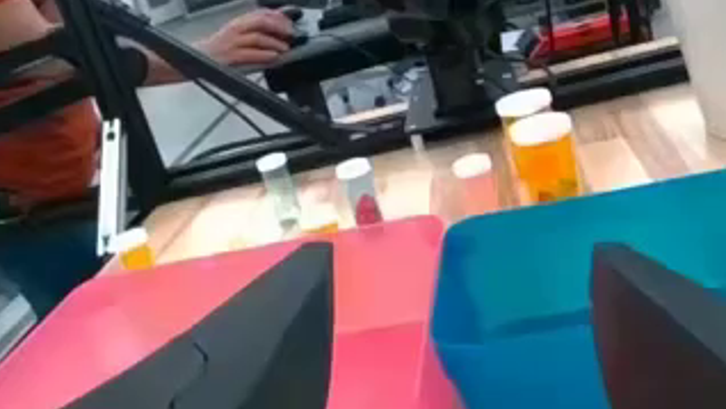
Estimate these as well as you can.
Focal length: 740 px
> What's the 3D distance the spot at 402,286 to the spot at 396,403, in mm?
80 mm
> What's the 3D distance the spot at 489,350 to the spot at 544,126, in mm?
266 mm
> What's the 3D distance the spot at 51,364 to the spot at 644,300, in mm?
454 mm
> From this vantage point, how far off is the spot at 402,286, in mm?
471 mm
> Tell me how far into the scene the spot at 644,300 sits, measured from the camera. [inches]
3.2 in
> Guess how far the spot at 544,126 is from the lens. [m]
0.546 m
